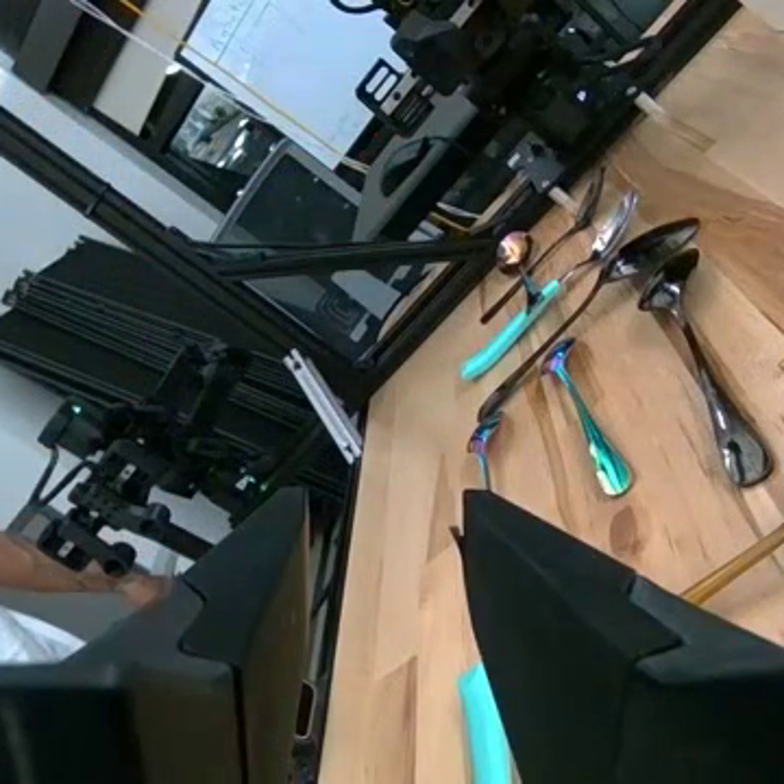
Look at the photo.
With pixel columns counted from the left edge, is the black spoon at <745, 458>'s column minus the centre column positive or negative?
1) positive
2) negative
1)
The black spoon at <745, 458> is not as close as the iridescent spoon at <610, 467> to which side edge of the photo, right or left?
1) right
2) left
2)
